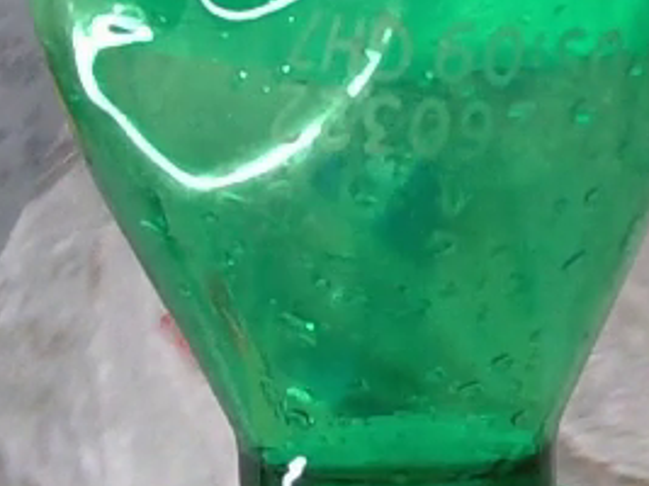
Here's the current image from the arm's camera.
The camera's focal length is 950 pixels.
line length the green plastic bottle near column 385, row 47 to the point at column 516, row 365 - 0.026 m
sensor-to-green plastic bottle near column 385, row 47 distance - 0.063 m
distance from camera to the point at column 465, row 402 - 0.071 m
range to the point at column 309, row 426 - 0.072 m
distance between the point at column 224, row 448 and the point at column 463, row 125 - 0.491 m
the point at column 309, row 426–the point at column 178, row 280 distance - 0.015 m
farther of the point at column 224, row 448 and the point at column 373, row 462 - The point at column 224, row 448
